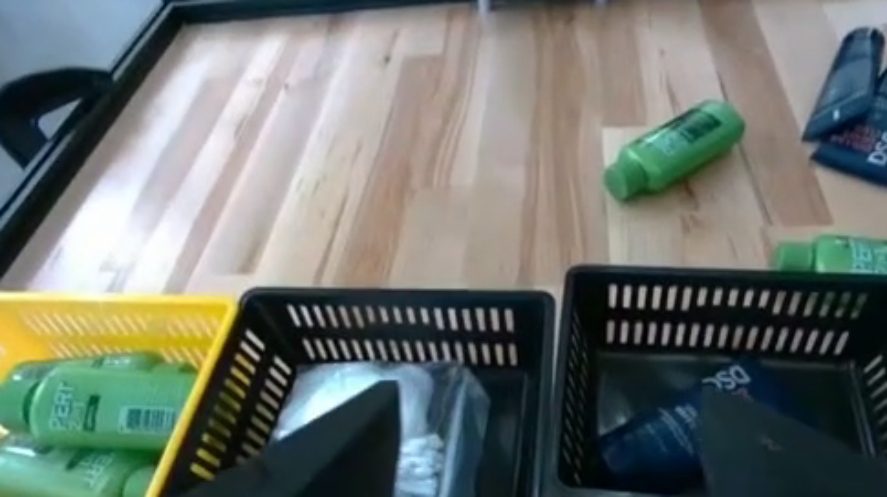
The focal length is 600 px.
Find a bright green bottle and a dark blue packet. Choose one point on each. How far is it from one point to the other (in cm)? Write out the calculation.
Bright green bottle: at (657, 159), depth ~ 36.6 cm
Dark blue packet: at (650, 454), depth ~ 25.3 cm
Difference in the image plane ~ 16.0 cm
Depth difference = 36.6 - 25.3 = 11.3 cm
Total distance = sqrt(difference in the image plane**2 + depth difference**2) = sqrt(16.0**2 + 11.3**2) = 19.6 cm
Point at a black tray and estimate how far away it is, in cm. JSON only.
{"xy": [849, 335], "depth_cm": 27.9}
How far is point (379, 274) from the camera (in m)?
0.364
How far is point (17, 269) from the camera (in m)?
0.403
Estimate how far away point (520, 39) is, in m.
0.509
